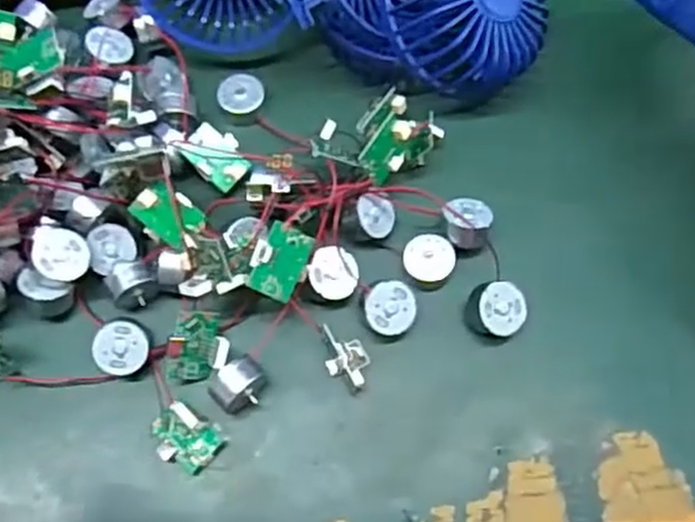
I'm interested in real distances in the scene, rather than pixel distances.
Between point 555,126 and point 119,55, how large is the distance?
0.758ft

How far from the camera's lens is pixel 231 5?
0.39 m

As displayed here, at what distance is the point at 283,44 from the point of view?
1.292ft

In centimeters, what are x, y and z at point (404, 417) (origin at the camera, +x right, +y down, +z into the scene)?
(2.5, 6.9, 32.1)

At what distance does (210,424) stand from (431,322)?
10.8 centimetres

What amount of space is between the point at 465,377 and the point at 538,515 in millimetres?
64

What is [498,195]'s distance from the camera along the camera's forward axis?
38.7 centimetres

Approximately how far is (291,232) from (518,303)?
0.10m

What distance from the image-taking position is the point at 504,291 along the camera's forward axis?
32.3cm

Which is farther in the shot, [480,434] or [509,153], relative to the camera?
[509,153]

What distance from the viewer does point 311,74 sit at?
392mm

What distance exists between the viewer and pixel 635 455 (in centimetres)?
31.2

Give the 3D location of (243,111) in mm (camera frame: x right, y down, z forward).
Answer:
(-52, -75, 369)

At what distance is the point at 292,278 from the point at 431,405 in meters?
0.08

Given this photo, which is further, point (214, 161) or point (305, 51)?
point (305, 51)

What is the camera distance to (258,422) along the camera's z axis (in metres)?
0.32

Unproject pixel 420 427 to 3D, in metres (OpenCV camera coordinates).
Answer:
(0.032, 0.073, 0.319)

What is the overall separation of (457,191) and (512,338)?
90 mm

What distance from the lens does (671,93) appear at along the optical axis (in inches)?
14.87

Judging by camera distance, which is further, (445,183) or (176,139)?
(445,183)

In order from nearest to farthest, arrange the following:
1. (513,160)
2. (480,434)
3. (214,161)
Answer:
(480,434) → (214,161) → (513,160)

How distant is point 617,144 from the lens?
384 millimetres

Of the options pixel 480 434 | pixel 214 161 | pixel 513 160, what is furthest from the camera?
pixel 513 160
